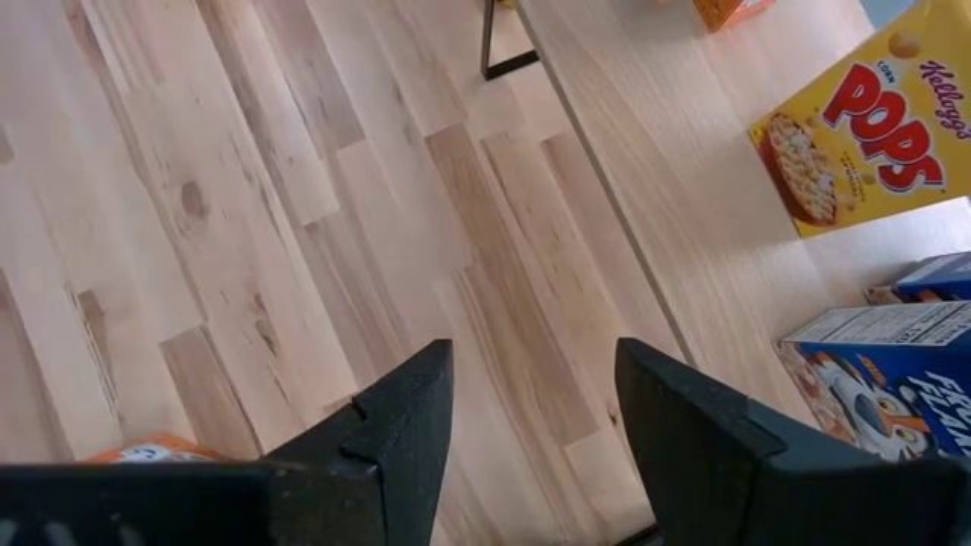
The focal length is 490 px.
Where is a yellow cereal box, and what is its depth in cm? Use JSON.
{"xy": [865, 144], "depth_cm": 22.0}
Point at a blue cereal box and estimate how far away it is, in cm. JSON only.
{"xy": [877, 358], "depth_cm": 20.6}
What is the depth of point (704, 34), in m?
0.294
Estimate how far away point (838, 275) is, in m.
0.281
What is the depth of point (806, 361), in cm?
25.4
